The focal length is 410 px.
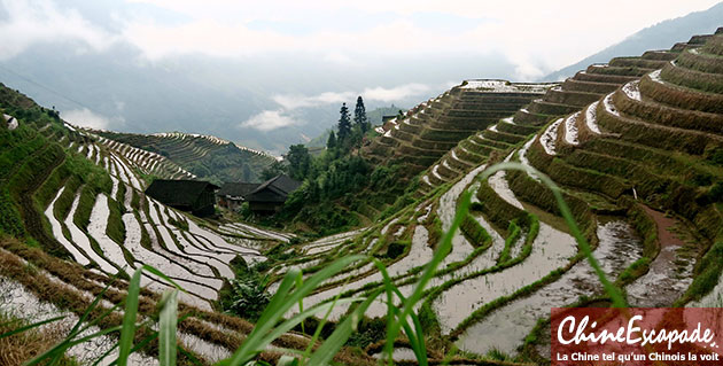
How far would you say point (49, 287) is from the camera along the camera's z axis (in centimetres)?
684

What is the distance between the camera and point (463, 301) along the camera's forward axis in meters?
11.0

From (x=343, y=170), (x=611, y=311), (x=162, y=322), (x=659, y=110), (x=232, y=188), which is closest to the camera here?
(x=162, y=322)

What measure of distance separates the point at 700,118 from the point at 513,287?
38.5 ft

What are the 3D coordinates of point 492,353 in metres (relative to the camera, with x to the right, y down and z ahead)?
(2.43, 3.16, 7.66)

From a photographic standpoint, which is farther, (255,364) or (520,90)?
(520,90)

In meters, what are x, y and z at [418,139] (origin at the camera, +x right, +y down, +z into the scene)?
(6.26, -4.81, 45.59)

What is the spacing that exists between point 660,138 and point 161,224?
28.2 m

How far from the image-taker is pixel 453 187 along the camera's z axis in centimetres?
2541

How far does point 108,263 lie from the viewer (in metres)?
17.1

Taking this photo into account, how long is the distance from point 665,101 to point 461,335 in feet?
58.7

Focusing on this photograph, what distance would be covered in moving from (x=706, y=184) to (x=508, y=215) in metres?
6.70

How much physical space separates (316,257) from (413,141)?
1034 inches

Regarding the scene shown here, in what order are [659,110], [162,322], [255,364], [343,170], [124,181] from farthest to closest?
[343,170] → [124,181] → [659,110] → [255,364] → [162,322]

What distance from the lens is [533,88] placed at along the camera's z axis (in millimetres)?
53281

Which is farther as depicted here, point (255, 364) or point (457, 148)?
point (457, 148)

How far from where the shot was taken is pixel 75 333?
5.60 feet

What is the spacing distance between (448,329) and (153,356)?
21.2 ft

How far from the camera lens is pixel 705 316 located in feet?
23.7

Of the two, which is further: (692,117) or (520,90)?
(520,90)

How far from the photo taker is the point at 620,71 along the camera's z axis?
3469 centimetres

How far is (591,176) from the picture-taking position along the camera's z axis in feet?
58.3

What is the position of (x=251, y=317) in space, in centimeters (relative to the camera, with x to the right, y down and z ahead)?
(-305, 374, 1153)
